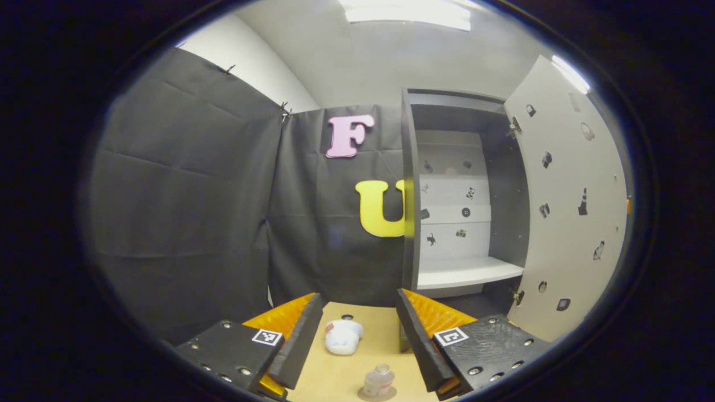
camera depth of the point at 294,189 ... 100cm
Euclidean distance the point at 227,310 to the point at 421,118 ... 138cm
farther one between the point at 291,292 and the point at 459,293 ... the point at 291,292
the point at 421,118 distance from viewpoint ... 64cm
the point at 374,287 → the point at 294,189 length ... 76cm
